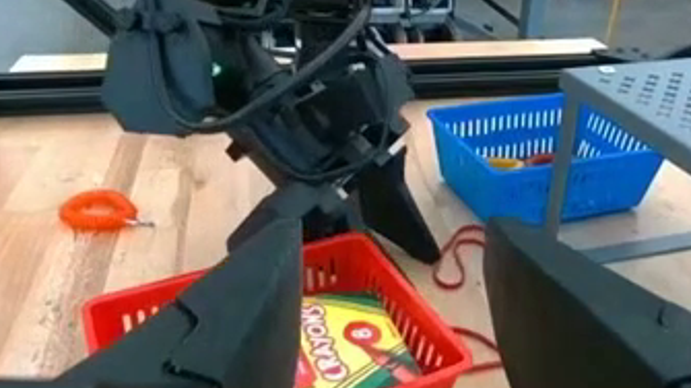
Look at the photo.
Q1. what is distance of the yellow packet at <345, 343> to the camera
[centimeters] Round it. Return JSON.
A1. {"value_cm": 32}

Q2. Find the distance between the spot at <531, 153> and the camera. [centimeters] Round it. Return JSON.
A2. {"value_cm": 57}

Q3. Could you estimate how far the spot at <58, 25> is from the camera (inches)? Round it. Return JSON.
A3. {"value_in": 124}

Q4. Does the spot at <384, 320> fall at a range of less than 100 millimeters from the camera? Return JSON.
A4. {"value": false}

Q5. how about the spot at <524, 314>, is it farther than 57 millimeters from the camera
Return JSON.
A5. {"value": true}

